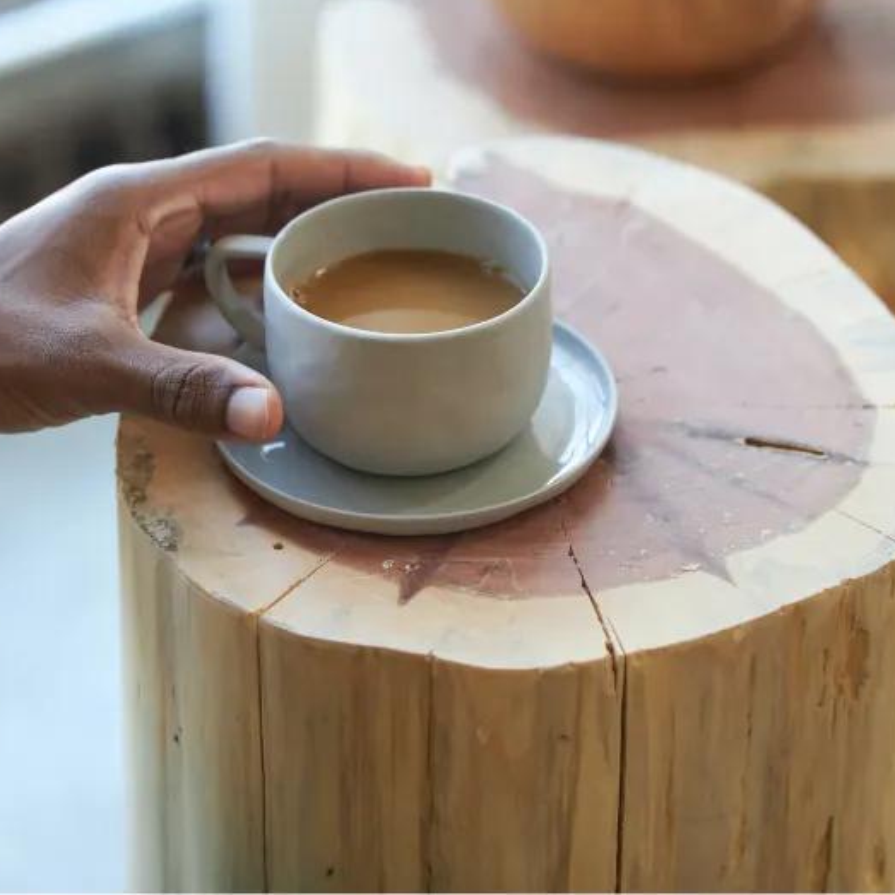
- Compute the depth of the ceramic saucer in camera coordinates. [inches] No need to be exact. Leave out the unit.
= 39
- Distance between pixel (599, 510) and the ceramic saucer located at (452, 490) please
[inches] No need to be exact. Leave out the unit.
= 2
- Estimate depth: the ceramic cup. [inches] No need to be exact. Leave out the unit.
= 38
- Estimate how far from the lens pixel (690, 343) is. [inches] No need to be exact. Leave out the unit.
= 43
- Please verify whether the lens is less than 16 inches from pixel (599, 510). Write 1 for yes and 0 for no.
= 0
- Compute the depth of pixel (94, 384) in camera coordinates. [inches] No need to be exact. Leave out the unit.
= 39
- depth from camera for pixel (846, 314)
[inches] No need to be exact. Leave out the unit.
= 44
